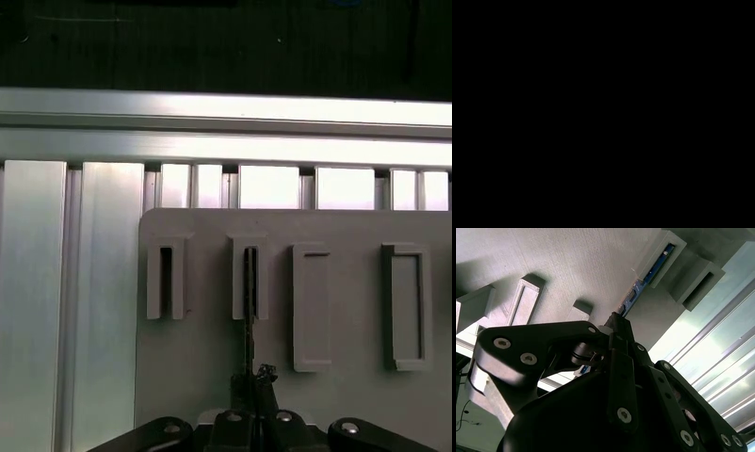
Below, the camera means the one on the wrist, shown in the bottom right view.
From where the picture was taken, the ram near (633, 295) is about fifteen centimetres away.
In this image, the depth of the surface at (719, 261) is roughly fifteen centimetres.
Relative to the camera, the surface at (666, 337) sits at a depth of nineteen centimetres.
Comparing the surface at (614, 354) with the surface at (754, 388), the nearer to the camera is the surface at (614, 354).
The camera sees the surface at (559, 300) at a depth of seventeen centimetres.
